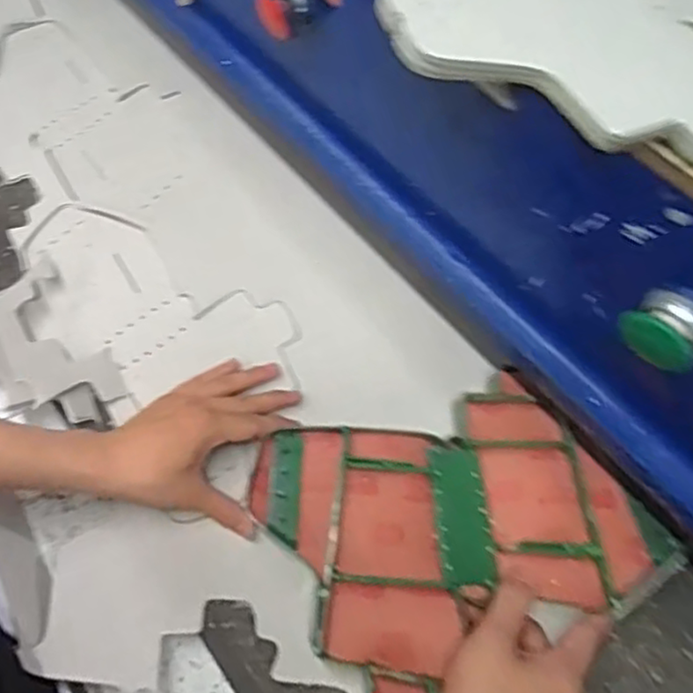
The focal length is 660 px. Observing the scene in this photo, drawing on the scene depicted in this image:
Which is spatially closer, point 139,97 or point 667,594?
point 667,594

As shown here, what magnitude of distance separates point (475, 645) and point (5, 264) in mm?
497

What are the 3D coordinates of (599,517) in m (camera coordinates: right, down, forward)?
(0.180, 0.116, 0.586)

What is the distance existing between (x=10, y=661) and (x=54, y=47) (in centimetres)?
59.6

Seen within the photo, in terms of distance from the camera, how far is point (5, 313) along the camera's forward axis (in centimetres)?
53.6

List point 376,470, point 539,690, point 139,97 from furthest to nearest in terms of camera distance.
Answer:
point 139,97, point 376,470, point 539,690

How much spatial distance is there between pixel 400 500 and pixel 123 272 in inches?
12.37

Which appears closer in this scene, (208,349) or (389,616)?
(389,616)

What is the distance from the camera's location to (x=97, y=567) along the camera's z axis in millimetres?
538

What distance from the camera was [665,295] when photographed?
0.416 metres

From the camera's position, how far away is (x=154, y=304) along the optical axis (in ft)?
1.983

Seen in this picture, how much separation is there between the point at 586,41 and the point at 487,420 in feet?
1.017

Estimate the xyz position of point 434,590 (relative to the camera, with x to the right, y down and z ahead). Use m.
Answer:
(0.054, 0.167, 0.554)

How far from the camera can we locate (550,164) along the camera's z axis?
40.3cm

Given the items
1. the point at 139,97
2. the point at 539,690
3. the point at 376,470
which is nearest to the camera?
the point at 539,690

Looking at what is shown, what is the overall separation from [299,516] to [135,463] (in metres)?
0.131

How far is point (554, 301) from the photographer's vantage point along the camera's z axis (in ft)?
1.635

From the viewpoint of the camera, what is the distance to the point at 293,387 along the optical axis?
0.603m

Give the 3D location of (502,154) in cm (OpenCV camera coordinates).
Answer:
(9.7, -12.6, 43.1)

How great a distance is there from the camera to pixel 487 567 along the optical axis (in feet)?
1.857

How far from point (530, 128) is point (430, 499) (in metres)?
0.305

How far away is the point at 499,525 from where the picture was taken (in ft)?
1.888
